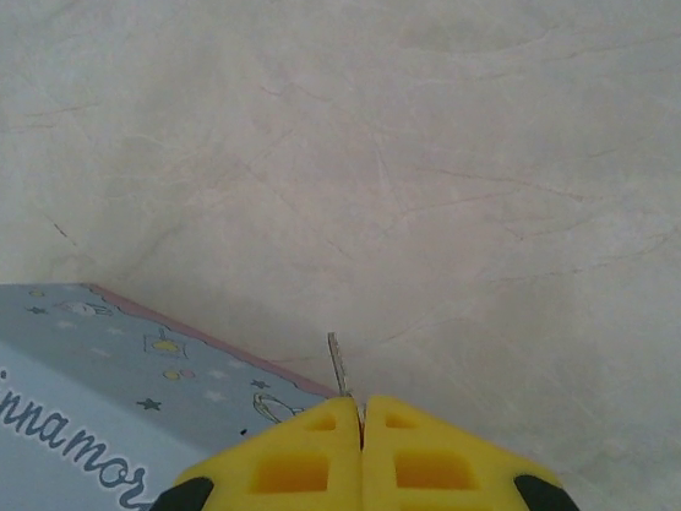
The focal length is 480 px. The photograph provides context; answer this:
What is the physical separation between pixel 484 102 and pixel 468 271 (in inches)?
2.32

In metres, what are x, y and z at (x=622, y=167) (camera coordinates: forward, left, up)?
(0.148, -0.089, 0.028)

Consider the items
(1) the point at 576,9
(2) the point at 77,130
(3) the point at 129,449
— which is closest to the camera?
(3) the point at 129,449

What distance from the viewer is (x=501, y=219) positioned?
0.526 ft

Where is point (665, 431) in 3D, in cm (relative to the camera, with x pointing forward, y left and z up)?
(14.1, -9.7, -5.3)

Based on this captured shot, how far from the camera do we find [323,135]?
18.4 cm

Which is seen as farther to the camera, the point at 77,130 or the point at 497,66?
the point at 77,130

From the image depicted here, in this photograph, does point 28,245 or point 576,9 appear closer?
point 576,9

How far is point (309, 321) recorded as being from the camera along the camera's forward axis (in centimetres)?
18.3

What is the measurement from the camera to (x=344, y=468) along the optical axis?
2.65 inches

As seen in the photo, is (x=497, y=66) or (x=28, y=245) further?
(x=28, y=245)

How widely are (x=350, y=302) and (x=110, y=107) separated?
0.480 ft

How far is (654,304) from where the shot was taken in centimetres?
14.4

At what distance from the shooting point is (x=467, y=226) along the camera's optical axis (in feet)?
0.54

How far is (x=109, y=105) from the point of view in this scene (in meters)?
0.22

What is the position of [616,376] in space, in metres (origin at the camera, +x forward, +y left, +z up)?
(0.146, -0.085, -0.037)

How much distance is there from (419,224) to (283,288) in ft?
0.19

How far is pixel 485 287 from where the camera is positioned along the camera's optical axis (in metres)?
0.16

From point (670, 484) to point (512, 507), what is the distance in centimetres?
11.9

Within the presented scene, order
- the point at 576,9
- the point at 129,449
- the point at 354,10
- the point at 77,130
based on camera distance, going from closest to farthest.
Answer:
the point at 129,449
the point at 576,9
the point at 354,10
the point at 77,130

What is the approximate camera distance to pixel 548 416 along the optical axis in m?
0.15

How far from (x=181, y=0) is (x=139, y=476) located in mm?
193
